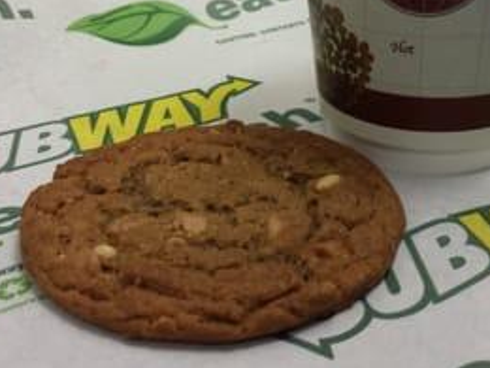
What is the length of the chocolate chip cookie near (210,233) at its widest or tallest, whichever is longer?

93 millimeters

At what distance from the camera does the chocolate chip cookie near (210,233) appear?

328 millimeters

